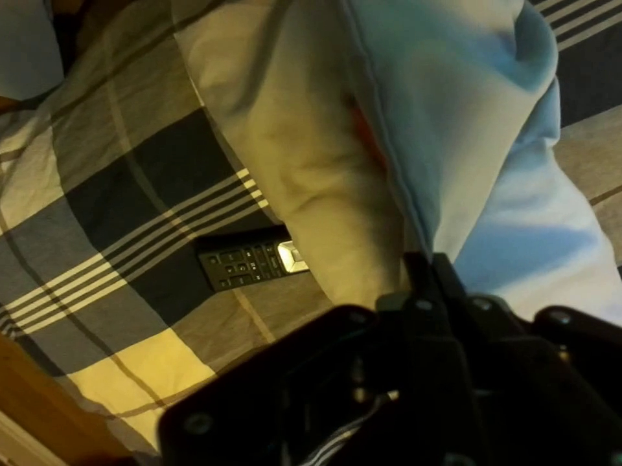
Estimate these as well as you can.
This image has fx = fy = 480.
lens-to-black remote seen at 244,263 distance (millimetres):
427
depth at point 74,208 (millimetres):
448
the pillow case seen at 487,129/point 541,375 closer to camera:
point 541,375
